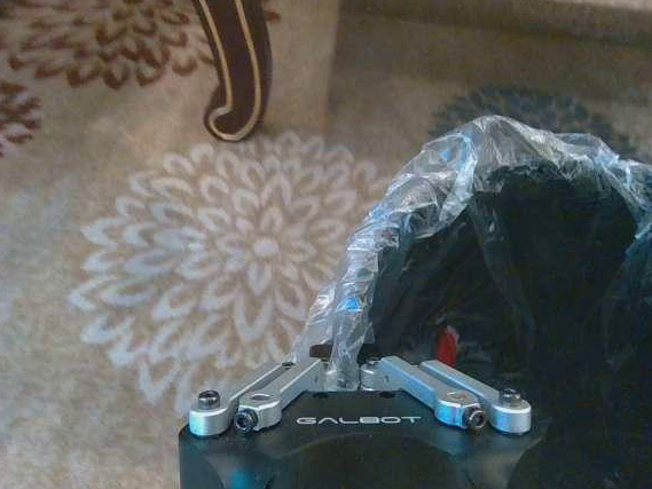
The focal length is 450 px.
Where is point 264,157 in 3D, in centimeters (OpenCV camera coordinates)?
(-9.3, -13.1, 68.0)

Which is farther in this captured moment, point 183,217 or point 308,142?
point 308,142

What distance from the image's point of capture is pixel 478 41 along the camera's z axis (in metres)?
0.94

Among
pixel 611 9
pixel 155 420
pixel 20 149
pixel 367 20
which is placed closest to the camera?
pixel 155 420

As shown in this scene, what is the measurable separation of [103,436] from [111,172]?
1.197 feet

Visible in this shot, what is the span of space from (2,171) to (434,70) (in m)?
0.74

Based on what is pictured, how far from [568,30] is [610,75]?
0.17 m

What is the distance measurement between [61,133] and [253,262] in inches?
14.84

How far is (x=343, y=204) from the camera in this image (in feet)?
2.09

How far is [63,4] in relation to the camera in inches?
34.83

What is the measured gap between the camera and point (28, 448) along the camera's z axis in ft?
1.37

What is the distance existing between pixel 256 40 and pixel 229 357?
39.1 cm

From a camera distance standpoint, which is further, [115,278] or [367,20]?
[367,20]

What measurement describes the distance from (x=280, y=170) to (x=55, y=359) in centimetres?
37.4

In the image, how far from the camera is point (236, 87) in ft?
2.03

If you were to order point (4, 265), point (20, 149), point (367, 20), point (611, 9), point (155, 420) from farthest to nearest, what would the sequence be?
point (611, 9), point (367, 20), point (20, 149), point (4, 265), point (155, 420)

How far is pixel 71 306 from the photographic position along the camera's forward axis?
0.51 m

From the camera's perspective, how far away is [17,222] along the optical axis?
56.8 centimetres

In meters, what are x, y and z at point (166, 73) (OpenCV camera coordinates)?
(-0.278, -0.298, 0.782)

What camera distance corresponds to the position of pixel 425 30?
0.95 metres

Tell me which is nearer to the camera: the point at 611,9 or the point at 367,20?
the point at 367,20

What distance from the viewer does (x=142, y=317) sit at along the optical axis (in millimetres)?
507

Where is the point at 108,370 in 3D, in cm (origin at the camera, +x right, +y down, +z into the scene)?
(-22.9, 13.3, 46.8)
